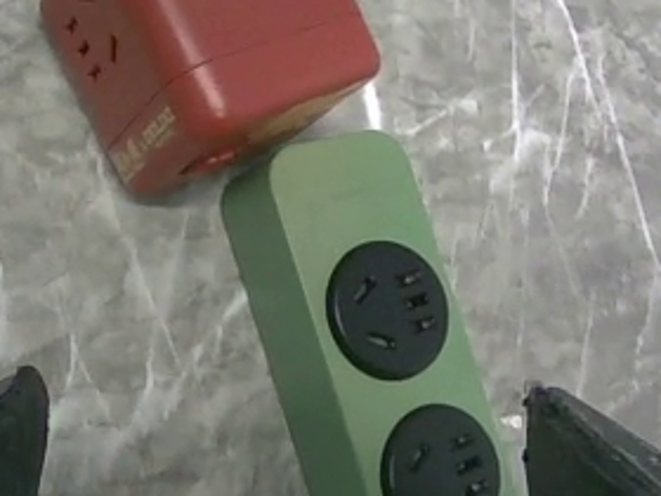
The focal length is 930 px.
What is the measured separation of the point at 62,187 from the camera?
0.771ft

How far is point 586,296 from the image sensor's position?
31.9cm

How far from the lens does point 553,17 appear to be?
0.344m

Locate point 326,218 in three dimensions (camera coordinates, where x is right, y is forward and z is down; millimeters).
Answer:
(-1, 238, -7)

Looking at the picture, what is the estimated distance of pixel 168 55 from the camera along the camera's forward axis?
0.199 meters

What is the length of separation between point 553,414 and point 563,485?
10 millimetres

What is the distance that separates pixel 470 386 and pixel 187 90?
11.0 centimetres

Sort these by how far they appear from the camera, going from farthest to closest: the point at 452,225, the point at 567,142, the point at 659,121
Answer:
1. the point at 659,121
2. the point at 567,142
3. the point at 452,225

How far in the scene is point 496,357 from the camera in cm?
29.2

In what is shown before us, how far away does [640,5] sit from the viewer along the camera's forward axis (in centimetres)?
37.1

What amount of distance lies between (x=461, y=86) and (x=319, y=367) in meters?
0.125

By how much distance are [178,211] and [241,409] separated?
2.20 inches

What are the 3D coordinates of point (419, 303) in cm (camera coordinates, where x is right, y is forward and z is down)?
(2.3, 24.5, 1.5)

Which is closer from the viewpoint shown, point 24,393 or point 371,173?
point 24,393

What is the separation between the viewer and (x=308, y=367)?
0.236m

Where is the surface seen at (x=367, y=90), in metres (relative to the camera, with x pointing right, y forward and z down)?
(0.011, 0.292, -0.049)

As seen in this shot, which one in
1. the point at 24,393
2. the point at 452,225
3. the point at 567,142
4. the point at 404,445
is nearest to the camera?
the point at 24,393

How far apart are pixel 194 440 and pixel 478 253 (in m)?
0.114

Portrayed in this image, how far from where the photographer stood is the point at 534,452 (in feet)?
0.465

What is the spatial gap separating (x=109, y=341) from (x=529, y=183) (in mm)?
157

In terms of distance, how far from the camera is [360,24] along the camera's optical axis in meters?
0.222

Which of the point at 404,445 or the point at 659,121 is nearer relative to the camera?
the point at 404,445

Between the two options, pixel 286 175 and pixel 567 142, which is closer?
pixel 286 175
